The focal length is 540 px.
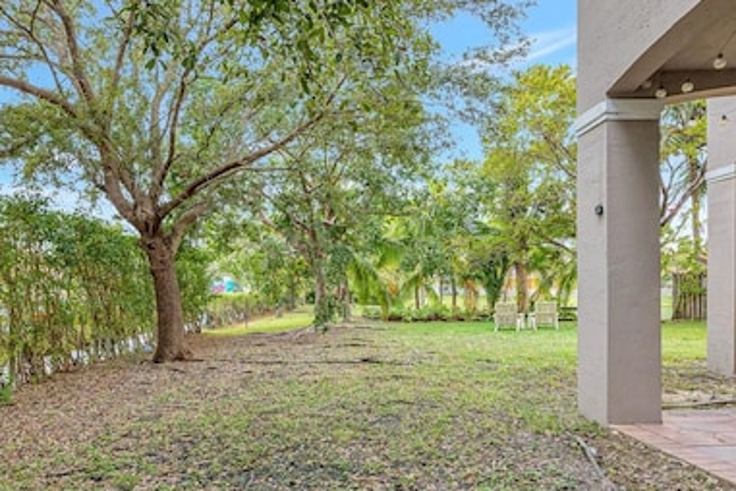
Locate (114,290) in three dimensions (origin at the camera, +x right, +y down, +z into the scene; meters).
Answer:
(-4.45, 0.81, 9.15)

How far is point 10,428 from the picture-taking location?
16.3 ft

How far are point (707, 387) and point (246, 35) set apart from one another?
7.22 meters

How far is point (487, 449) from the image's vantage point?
174 inches

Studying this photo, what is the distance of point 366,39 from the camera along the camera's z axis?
4.00 meters

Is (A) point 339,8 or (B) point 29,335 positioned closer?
(A) point 339,8

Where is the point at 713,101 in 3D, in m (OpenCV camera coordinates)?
(5.05, -2.06, 8.76)

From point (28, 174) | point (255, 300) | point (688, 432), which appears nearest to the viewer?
point (688, 432)

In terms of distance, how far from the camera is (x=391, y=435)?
4.80 metres

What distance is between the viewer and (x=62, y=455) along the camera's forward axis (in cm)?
417

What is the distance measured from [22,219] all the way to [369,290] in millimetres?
14289

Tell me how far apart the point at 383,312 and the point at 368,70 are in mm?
14697

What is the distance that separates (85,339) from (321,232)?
643 centimetres

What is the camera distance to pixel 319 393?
6.71 metres

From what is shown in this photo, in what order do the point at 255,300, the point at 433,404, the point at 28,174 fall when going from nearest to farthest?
the point at 433,404, the point at 28,174, the point at 255,300

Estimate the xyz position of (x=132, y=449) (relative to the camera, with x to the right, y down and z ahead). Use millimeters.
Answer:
(-2031, 1752, 4361)

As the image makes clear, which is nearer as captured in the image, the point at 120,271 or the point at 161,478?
the point at 161,478

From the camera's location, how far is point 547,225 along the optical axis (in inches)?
703

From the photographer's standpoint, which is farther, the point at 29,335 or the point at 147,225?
the point at 147,225

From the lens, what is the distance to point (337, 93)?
7497mm

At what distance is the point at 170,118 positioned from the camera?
322 inches

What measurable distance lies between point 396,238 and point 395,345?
846 cm

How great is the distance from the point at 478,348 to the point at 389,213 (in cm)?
421
